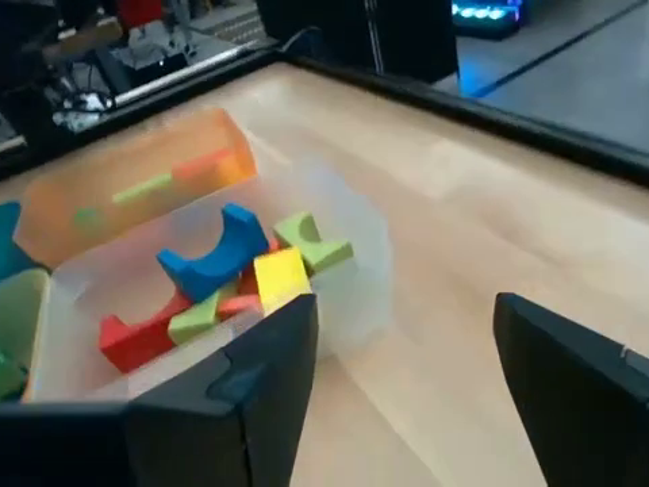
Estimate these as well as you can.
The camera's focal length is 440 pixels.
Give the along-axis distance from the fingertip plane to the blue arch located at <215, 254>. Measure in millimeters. Approx. 179 mm.
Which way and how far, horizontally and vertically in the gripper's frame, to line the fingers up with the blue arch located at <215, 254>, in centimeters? Left 11.4 cm, then down 5.4 cm.
